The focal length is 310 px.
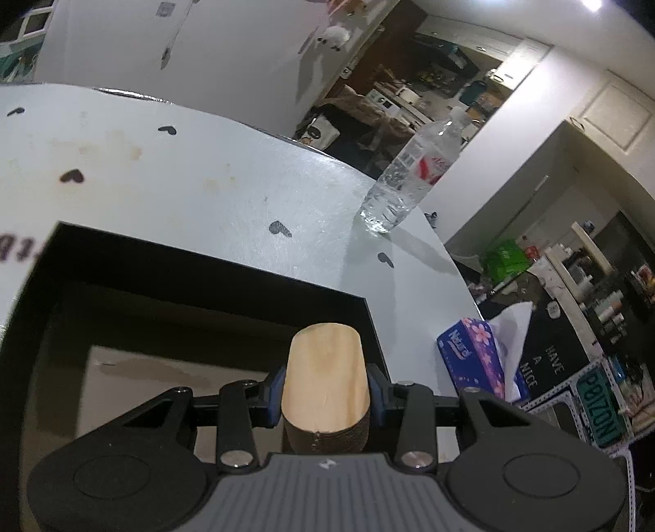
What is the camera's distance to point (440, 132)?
349 millimetres

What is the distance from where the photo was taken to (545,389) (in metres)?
1.074

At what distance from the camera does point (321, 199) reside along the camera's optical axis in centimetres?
41.6

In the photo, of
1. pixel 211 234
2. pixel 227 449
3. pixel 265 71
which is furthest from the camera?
pixel 265 71

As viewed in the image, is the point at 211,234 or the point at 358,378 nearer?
the point at 358,378

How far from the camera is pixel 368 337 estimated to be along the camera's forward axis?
191 millimetres

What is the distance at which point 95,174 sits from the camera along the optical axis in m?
0.218

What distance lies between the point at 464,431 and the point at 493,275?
186.9 centimetres

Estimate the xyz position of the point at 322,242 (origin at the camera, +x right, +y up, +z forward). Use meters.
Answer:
(-0.005, 0.064, 0.349)

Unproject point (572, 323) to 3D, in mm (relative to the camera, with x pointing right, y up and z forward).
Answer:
(1114, -116, 1054)

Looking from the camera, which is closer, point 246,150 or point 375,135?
point 246,150

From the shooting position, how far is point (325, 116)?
3.207ft

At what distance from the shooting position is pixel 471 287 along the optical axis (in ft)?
5.612

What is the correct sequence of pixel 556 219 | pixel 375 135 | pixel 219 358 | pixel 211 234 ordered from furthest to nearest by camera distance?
pixel 556 219, pixel 375 135, pixel 211 234, pixel 219 358

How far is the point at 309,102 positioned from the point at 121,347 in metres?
1.113

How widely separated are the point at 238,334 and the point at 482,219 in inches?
68.07

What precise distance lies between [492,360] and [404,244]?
0.801ft

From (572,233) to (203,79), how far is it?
1.782m

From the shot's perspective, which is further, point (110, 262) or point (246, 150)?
point (246, 150)

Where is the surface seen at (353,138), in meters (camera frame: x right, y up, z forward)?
(0.100, 0.596, 1.025)

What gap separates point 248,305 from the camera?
0.610 ft

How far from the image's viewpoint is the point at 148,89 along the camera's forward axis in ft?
2.403

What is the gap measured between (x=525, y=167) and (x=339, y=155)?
1.072 metres
